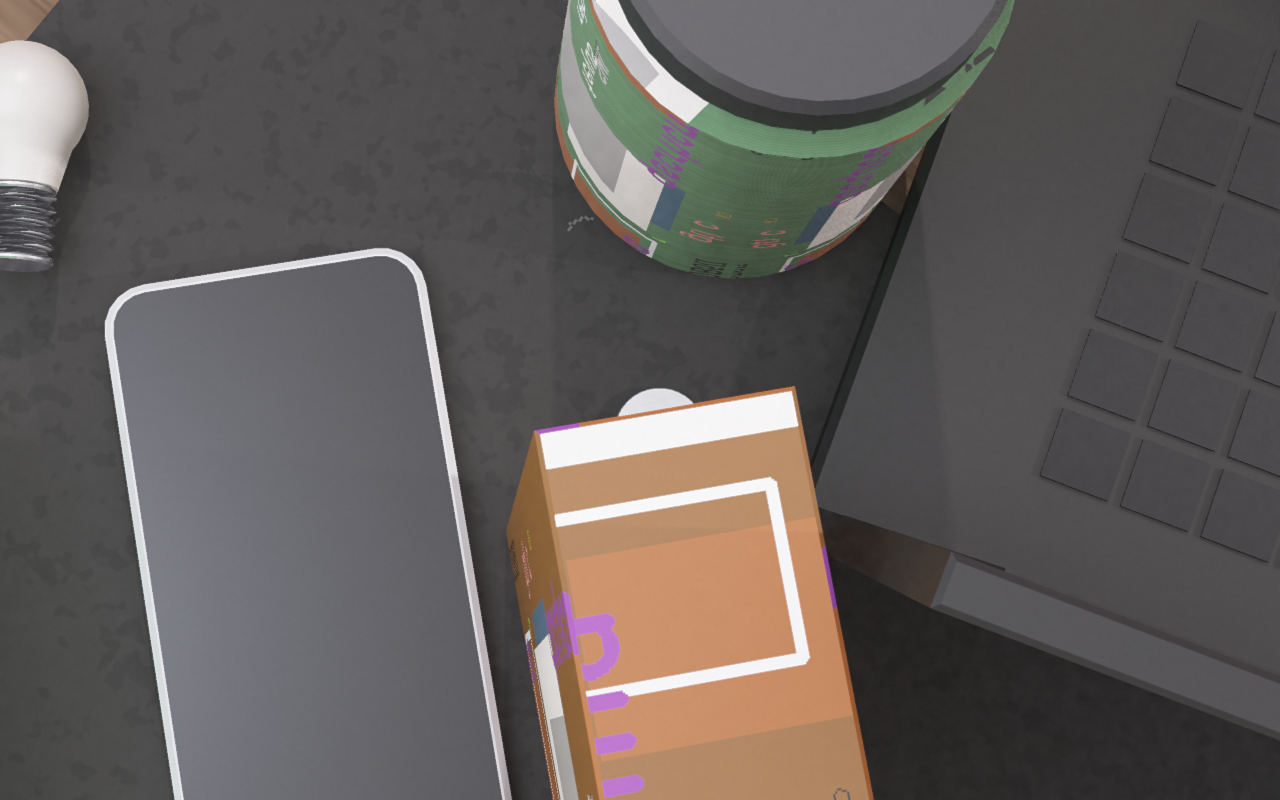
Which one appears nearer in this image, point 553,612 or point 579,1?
point 553,612

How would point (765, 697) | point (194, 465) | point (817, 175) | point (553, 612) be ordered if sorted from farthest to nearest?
point (194, 465) → point (817, 175) → point (553, 612) → point (765, 697)

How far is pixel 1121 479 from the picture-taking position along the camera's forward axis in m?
0.557

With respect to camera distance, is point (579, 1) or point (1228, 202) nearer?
point (579, 1)

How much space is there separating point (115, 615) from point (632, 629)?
205 mm

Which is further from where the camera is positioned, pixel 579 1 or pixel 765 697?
pixel 579 1

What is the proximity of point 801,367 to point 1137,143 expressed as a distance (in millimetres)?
91

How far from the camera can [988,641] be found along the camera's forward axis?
562 millimetres

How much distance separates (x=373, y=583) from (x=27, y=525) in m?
0.077

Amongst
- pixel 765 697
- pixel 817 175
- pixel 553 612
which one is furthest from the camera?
pixel 817 175

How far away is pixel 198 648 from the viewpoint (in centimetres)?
54.1

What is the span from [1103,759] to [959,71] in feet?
0.600

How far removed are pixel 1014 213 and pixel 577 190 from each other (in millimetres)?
98

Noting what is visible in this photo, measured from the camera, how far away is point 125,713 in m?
0.546

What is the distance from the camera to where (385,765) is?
54.0cm

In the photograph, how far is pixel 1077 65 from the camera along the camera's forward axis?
0.570 metres

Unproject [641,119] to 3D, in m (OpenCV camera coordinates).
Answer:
(0.000, -0.052, 0.467)

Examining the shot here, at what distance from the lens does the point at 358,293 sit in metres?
0.554

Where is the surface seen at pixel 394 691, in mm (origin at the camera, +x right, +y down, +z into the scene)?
(-53, 63, 543)

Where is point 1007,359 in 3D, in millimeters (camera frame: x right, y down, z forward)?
(81, -9, 559)

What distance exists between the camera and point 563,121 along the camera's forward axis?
546 millimetres

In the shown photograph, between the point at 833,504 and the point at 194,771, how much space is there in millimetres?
149

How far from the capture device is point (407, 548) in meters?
0.547
